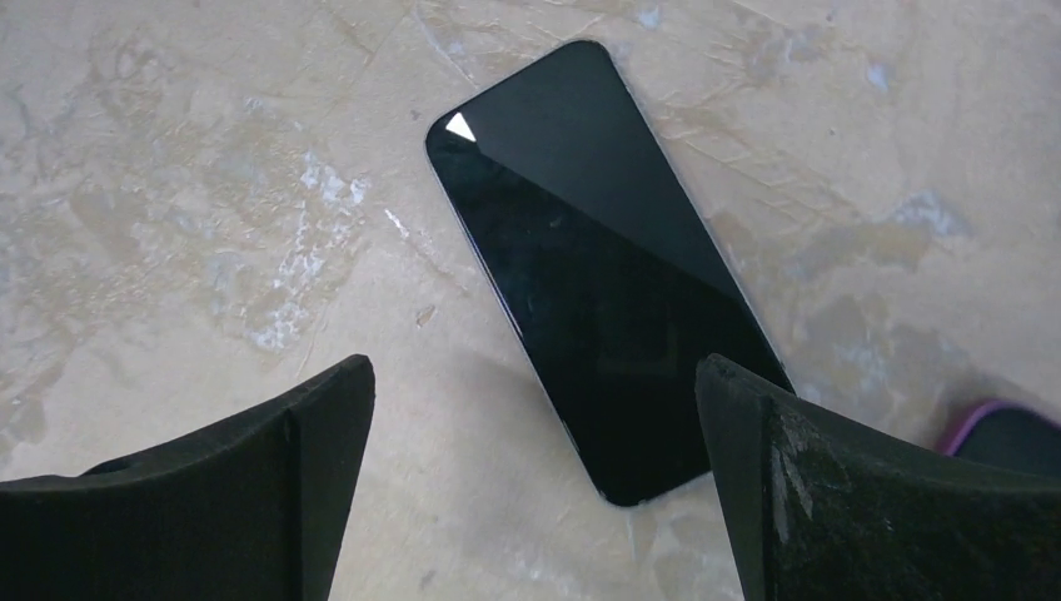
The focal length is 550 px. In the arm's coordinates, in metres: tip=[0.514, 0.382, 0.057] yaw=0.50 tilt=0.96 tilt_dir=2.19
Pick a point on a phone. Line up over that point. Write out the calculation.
Phone: pixel (624, 303)
Where the gripper would land: (552, 360)
Offset right in the picture: about 0.025 m
Offset up in the picture: about 0.018 m
Picture right, in the arm's axes = (cos(yaw), sin(yaw)) = (cos(0.50), sin(0.50)) = (0.878, 0.479)
Picture up, in the arm's axes = (-sin(yaw), cos(yaw)) = (-0.479, 0.878)
Move = offset right * picture right + offset up * picture up = 0.025 * (0.878, 0.479) + 0.018 * (-0.479, 0.878) = (0.013, 0.028) m
Goal = tip + move = (0.514, 0.382) + (0.013, 0.028) = (0.527, 0.410) m
Distance to move = sqrt(0.013^2 + 0.028^2) = 0.031 m
Lined up before the move (within 0.02 m)? 0.031 >= 0.02, so no
